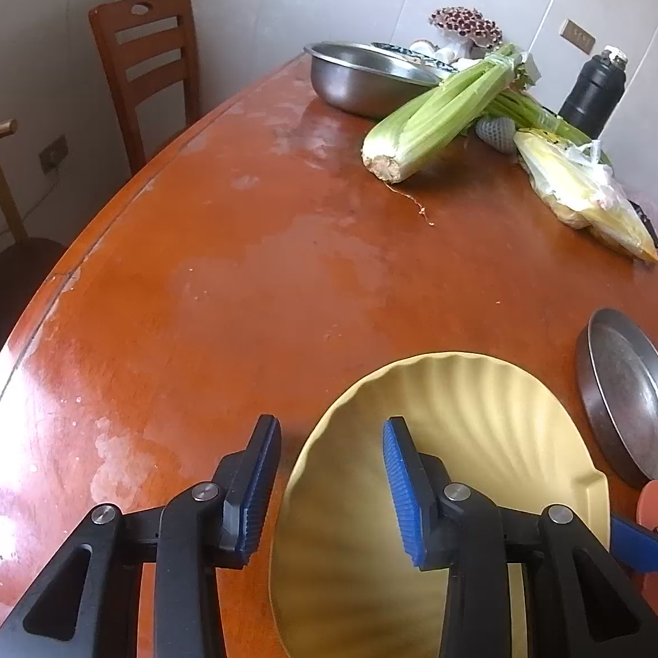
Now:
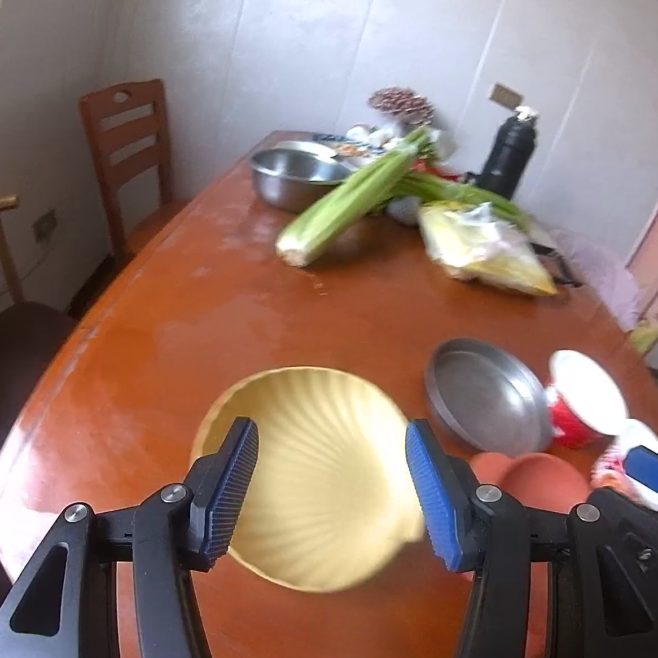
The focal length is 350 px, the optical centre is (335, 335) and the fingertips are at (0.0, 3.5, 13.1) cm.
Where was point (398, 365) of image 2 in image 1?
[542, 339]
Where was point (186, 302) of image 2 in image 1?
[222, 224]
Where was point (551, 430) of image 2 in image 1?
out of view
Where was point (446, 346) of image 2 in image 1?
[595, 318]
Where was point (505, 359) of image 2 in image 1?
[644, 342]
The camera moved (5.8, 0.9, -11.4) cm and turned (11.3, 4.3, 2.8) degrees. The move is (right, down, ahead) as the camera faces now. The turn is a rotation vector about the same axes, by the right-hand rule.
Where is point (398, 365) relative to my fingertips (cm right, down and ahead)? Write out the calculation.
Match in image 1: (542, 339)
Lens distortion: too large to triangulate
Depth by eye ~ 31.3 cm
Right of the camera ~ 5.8 cm
Down from the camera ~ 2.7 cm
From the fingertips = (right, down, depth) - fingertips = (5.8, 2.7, 31.3) - (0.0, 3.5, 13.1) = (5.8, -0.8, 18.2) cm
Between the fingers? no
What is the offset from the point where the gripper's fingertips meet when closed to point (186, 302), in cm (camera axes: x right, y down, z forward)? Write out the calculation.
Match in image 1: (222, 224)
Lens distortion: small
Corrected for the turn = (222, 224) rotated by (-11.3, -4.3, -2.8) degrees = (194, 301)
Shift in x = 194 - 186 = 8 px, too small to triangulate
Depth by eye ~ 30.7 cm
Right of the camera ~ -14.0 cm
Down from the camera ~ -3.2 cm
From the fingertips = (right, down, depth) - fingertips = (-14.0, -3.2, 30.7) - (0.0, 3.5, 13.1) = (-14.0, -6.7, 17.6) cm
Between the fingers? no
